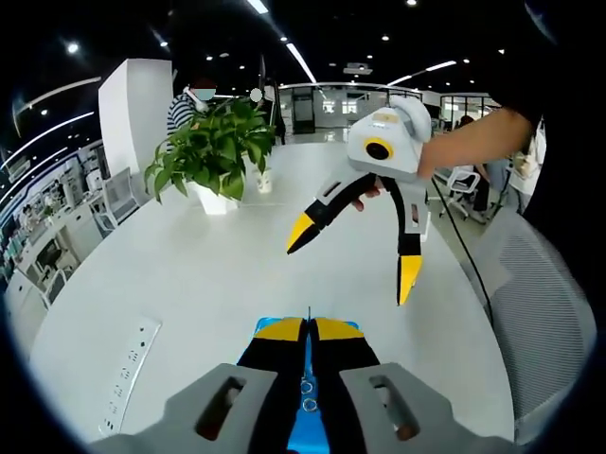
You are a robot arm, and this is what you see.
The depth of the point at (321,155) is 115.5cm.
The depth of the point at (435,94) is 416.5cm.
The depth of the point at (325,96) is 499.6cm.
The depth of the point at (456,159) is 20.7cm.
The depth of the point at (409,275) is 16.8cm.
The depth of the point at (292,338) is 8.4cm.
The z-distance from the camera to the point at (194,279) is 35.3cm.
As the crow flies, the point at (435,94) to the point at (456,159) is 677.6cm.
